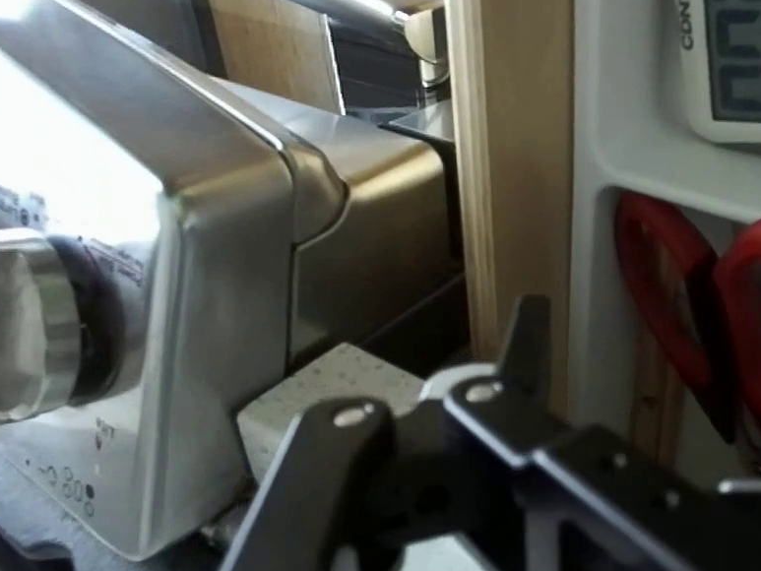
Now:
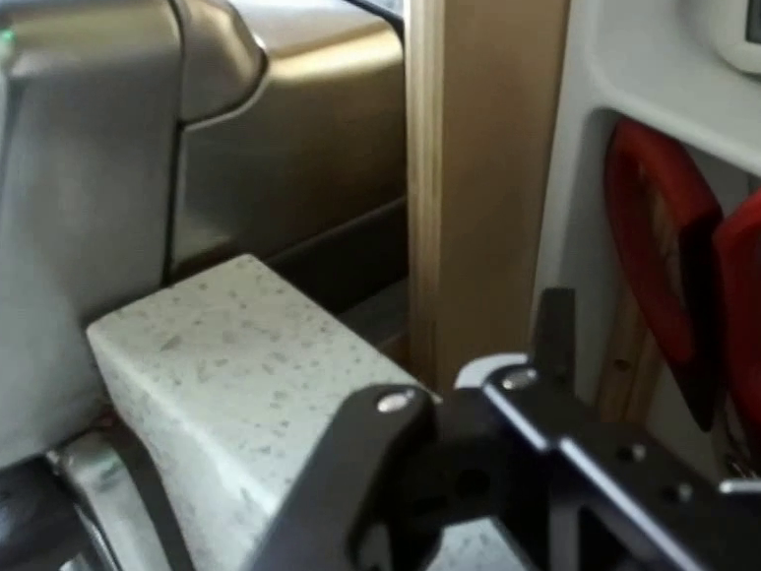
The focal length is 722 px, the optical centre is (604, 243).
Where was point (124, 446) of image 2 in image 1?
hidden
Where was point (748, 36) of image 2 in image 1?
[715, 116]
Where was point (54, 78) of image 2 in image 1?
[211, 225]
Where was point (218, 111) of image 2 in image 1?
[318, 232]
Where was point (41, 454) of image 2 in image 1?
[197, 529]
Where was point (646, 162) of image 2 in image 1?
[648, 222]
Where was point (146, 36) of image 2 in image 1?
[269, 184]
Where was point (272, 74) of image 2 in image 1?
[352, 197]
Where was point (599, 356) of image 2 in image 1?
[628, 397]
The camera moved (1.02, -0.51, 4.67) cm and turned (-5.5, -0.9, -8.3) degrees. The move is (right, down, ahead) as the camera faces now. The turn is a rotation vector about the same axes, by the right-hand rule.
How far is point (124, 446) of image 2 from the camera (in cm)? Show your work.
Match in image 1: hidden, so can't triangulate
Estimated depth ≈ 17.2 cm
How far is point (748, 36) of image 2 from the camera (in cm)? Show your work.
Match in image 1: (715, 116)
Lens distortion: small
Without the rotation = (715, 116) rotated by (5.5, 0.9, 8.3) degrees = (752, 62)
Shift in y = 62 − 36 = 26 px
Pixels from centre = 62 − 243 = -181 px
Depth = (focal length × move down − pixels from centre × move ahead) ÷ shift = (722 × (-0.51) − (-181) × 4.67) ÷ 26 = (-368.22 − (-845.27)) ÷ 26 = 477.05 ÷ 26 = 18.3 cm
